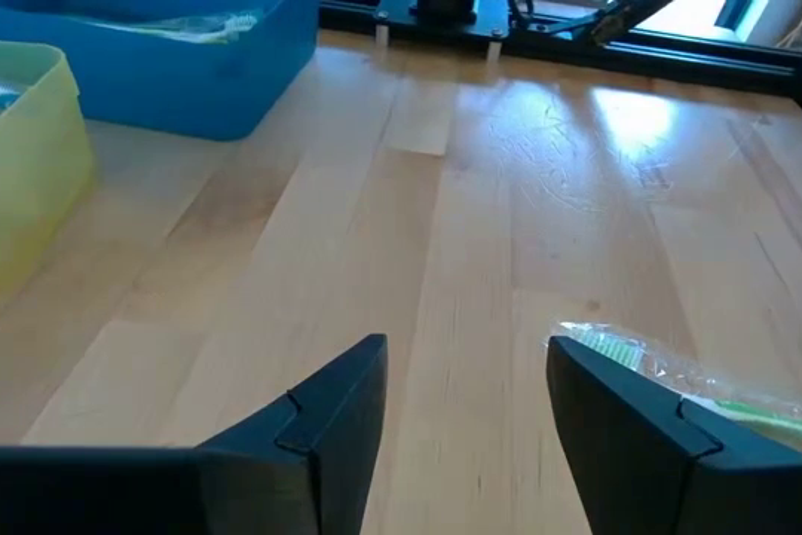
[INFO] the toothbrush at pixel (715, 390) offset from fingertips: right by 0.13 m, down by 0.07 m, forward by 0.10 m
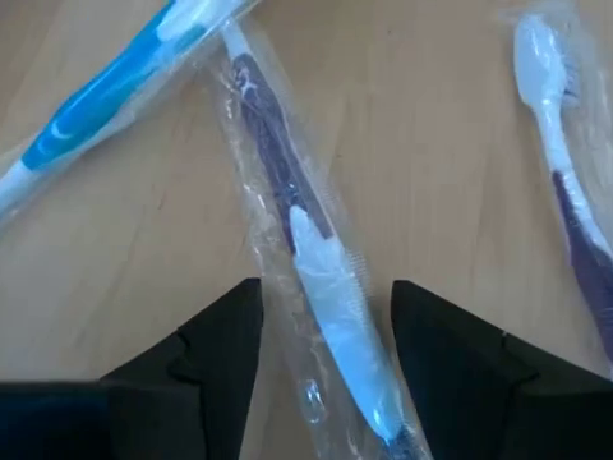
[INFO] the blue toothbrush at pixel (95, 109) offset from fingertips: left by 0.06 m, up by 0.05 m, forward by 0.01 m
